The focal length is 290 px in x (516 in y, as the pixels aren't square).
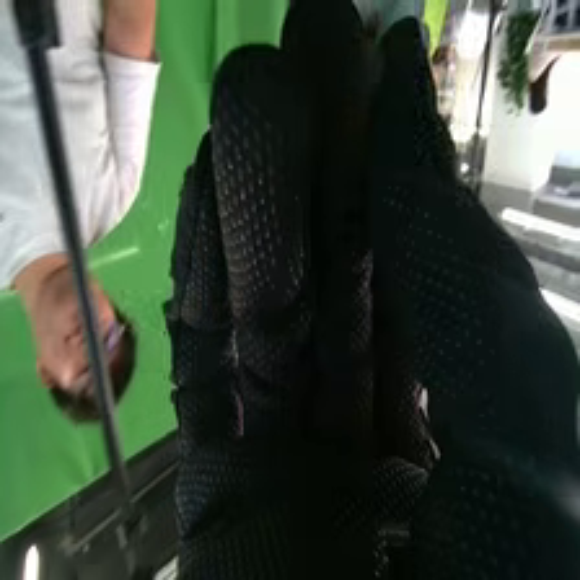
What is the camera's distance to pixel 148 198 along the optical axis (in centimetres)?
115.3

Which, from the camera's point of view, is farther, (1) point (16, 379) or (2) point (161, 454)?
(2) point (161, 454)

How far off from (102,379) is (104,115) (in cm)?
44.2

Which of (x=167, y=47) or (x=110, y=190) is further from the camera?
(x=167, y=47)

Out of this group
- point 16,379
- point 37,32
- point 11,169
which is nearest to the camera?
point 37,32

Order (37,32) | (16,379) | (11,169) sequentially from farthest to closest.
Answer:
(16,379) > (11,169) > (37,32)

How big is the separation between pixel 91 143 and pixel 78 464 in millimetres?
1022

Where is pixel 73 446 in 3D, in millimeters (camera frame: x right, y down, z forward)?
(-954, 389, 1262)

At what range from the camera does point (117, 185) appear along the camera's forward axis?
2.383ft

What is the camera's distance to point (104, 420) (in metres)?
0.395

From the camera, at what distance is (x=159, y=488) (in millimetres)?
2715

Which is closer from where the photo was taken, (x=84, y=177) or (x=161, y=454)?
(x=84, y=177)

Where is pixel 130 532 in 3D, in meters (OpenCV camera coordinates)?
(-0.245, 0.208, 0.438)

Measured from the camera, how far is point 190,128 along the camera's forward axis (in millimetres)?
1208

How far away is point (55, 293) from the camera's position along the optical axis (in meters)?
0.643

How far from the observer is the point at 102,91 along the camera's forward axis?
64.7cm

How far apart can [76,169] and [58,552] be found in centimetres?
258.0

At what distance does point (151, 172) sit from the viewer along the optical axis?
113.9 centimetres

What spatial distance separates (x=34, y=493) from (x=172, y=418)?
0.534m

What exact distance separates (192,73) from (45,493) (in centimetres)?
115.6

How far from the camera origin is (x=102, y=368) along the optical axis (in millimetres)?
383

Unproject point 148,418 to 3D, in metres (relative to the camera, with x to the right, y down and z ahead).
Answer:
(-0.684, 0.348, 1.382)

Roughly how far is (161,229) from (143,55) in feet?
2.037
